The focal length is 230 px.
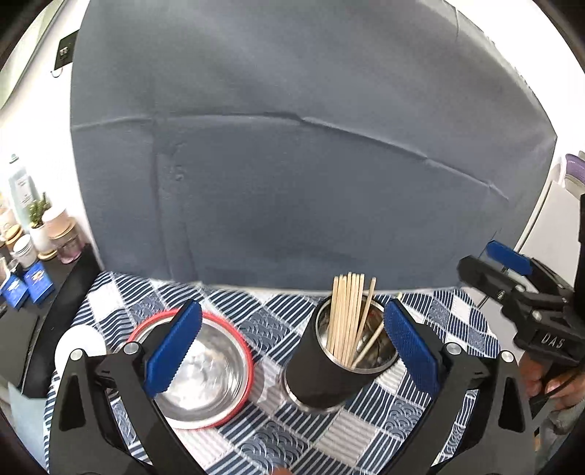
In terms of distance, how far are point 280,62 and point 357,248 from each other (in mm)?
322

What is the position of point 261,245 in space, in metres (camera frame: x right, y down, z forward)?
(-0.048, 0.012, 0.367)

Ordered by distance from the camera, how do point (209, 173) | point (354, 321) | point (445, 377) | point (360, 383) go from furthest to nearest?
point (209, 173), point (354, 321), point (360, 383), point (445, 377)

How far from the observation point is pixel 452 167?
1.003 ft

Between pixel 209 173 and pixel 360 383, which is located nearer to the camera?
pixel 360 383

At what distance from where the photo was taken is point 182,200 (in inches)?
11.97

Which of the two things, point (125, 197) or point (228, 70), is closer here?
point (228, 70)

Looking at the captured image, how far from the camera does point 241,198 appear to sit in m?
0.312

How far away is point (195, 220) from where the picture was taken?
32.6cm

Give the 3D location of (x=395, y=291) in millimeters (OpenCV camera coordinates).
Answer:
(250, 129, 492)

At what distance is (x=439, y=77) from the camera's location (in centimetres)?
21.6

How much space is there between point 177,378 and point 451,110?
581 millimetres

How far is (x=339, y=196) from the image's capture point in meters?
0.324

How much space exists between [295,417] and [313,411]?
2.8 cm

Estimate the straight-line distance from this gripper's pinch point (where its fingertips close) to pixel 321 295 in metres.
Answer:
0.339

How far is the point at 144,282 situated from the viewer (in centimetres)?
37.2

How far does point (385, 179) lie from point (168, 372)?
1.121 feet

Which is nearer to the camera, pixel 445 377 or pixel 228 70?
pixel 445 377

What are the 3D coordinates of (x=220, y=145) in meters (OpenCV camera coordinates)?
(-0.091, -0.119, 0.263)

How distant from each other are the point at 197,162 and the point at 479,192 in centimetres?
52.1

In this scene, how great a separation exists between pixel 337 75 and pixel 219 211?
0.826 feet

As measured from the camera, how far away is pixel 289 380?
0.263 metres

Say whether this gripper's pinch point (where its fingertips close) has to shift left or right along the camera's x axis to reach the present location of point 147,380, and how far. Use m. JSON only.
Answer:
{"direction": "left", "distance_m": 0.049}

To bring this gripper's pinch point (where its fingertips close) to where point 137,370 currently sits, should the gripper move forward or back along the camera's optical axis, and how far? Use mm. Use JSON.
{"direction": "back", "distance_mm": 76}

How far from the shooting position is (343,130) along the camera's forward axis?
0.266 meters

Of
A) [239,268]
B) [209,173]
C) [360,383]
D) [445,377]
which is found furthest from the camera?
[239,268]

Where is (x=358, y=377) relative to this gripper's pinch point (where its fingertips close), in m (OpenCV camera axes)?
(0.064, 0.096, 0.045)
